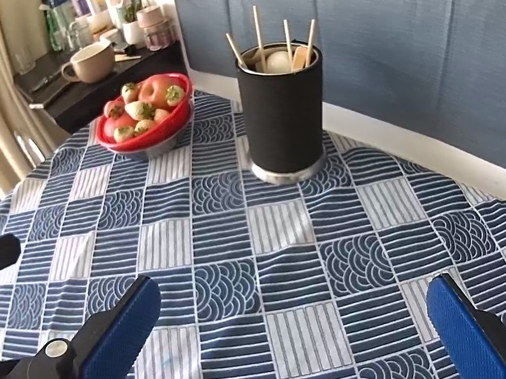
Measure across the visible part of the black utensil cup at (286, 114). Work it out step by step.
True size ~ 10.0 cm
Edges: (243, 116), (322, 113)
Apparent size = sqrt((322 - 243)**2 + (116 - 113)**2) = 79 px
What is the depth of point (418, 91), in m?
0.454
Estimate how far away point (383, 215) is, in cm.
40.9
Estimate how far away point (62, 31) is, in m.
0.817
